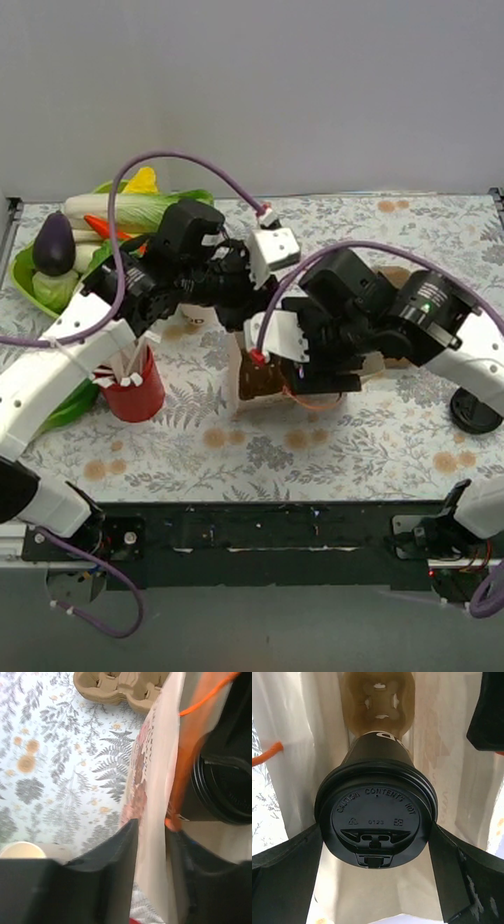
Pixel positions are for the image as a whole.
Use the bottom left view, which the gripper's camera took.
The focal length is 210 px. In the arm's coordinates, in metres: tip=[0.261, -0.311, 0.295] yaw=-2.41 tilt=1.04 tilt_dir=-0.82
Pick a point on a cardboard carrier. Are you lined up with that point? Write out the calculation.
Cardboard carrier: pixel (123, 688)
Where the gripper would land if it went straight down: (158, 830)
Offset right in the picture ≈ -0.068 m
Offset up in the picture ≈ 0.270 m
Picture right, in the arm's axes = (cos(yaw), sin(yaw)) = (cos(-2.41), sin(-2.41)) = (-0.744, -0.668)
Picture up, in the arm's axes = (-sin(yaw), cos(yaw)) = (0.668, -0.744)
Move = offset right × picture right + offset up × picture up = -0.068 × (-0.744, -0.668) + 0.270 × (0.668, -0.744) = (0.231, -0.155) m
Target = tip + move = (0.261, -0.311) + (0.231, -0.155) = (0.492, -0.466) m
Length of the move = √(0.231² + (-0.155)²) = 0.278 m
Lined up (within 0.02 m)? 0.278 ≥ 0.02, so no
